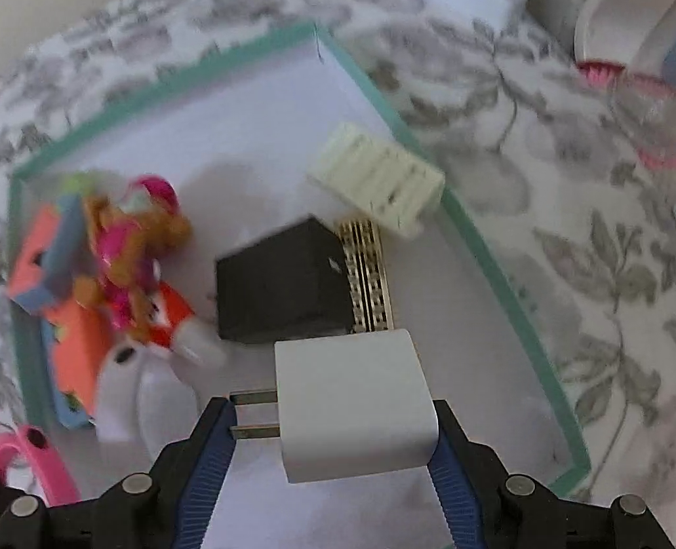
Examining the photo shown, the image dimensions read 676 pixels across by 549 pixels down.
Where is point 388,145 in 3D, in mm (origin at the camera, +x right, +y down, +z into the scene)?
(20, -51, 152)

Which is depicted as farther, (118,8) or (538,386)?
(118,8)

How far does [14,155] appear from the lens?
9.65 inches

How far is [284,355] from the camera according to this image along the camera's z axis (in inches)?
4.32

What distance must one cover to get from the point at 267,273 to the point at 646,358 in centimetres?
20.0

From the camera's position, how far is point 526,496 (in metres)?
0.068

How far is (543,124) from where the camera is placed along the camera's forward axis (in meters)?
0.223

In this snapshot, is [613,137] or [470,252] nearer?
[470,252]

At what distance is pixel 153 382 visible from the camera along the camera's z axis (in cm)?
14.7

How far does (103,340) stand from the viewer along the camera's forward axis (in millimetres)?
171

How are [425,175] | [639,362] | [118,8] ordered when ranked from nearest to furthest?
[425,175] < [639,362] < [118,8]

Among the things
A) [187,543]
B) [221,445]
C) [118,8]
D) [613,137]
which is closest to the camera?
[187,543]

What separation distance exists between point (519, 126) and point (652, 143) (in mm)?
119

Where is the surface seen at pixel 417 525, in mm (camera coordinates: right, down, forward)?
(36, 108, 148)

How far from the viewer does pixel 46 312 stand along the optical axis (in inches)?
6.72

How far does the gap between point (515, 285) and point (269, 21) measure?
261 millimetres

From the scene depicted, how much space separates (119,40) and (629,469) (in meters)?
0.487

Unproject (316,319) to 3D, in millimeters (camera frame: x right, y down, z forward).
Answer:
(-8, 16, 145)

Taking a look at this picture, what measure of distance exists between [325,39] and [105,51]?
0.215 m

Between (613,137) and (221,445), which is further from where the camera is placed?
(613,137)

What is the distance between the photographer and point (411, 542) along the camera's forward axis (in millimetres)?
145

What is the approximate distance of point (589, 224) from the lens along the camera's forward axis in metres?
0.197

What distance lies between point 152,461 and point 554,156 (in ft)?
0.856
